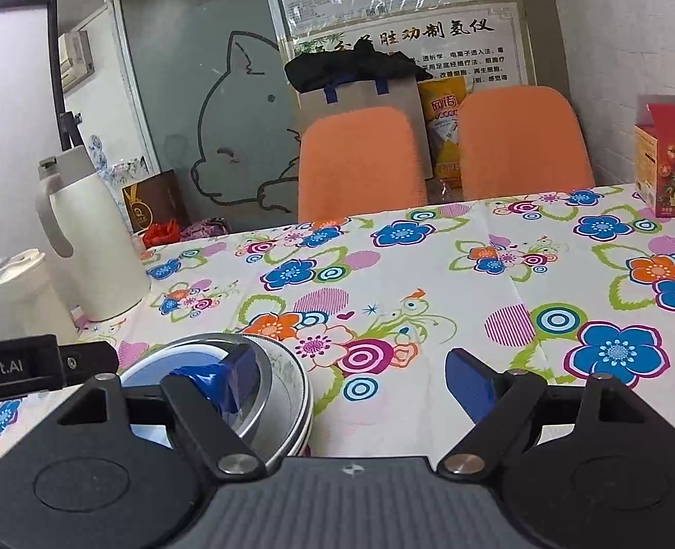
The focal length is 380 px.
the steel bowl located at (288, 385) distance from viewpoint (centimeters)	27
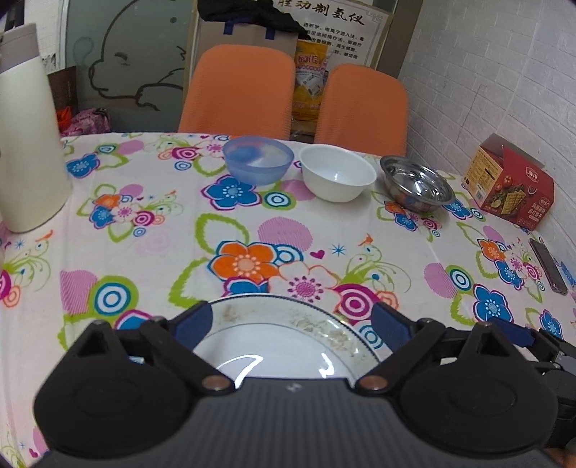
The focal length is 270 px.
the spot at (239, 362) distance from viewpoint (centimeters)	17
